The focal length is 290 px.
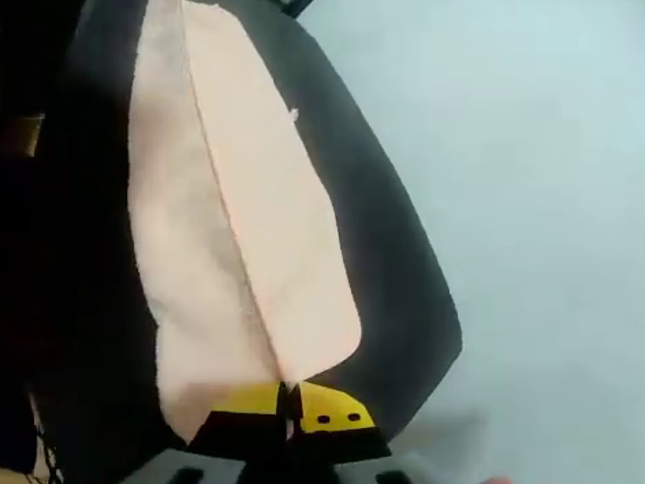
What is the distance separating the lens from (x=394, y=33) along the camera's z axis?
65.6cm

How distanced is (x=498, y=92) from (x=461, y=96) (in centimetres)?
9.5

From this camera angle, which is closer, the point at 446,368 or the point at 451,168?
the point at 446,368

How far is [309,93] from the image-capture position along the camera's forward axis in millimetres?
541

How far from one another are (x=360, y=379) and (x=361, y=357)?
26 mm

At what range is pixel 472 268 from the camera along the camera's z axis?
1.900ft

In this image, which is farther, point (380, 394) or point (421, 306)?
point (421, 306)

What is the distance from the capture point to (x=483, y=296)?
1.835 feet

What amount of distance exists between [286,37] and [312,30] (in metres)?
0.308

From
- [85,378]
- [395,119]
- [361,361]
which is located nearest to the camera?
[85,378]

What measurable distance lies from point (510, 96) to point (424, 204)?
34.3 centimetres

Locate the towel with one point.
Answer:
[228,235]

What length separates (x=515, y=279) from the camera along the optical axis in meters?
0.509

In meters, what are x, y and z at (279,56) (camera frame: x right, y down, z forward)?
(-0.085, -0.410, 0.539)

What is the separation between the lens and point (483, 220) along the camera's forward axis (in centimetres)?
56.0

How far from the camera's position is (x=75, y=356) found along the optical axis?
11.5 cm

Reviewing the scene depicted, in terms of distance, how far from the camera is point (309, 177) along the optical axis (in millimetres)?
359

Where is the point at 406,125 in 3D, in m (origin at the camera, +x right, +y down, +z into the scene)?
(0.217, -0.295, 0.671)
